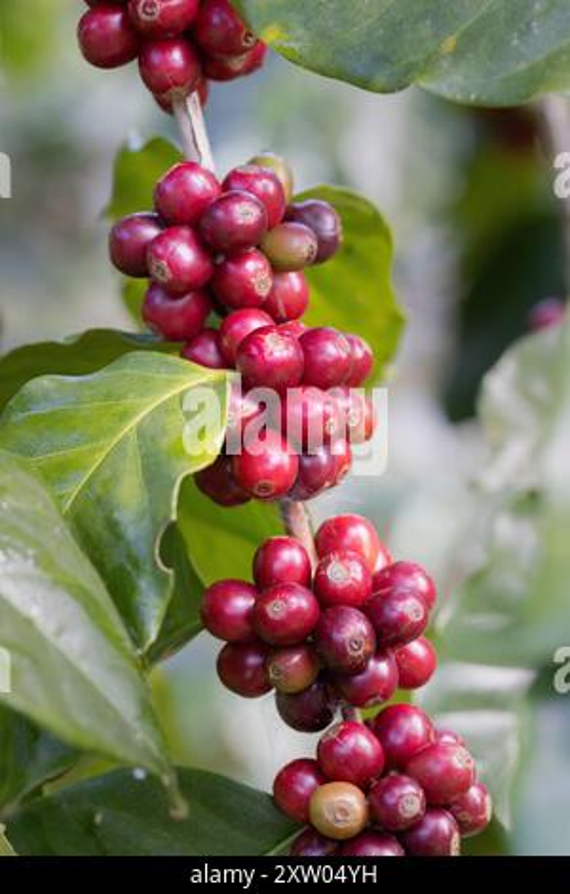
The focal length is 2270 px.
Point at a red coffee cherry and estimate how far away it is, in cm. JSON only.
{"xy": [285, 615], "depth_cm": 46.7}
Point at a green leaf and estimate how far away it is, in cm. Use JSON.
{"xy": [149, 818], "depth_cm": 50.3}
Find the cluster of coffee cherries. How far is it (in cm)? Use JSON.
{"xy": [255, 322], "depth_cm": 48.7}
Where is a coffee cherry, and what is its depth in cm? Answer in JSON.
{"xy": [352, 539], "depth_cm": 49.2}
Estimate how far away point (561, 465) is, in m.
0.445
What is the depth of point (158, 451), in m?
0.467
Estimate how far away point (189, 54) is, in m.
0.502
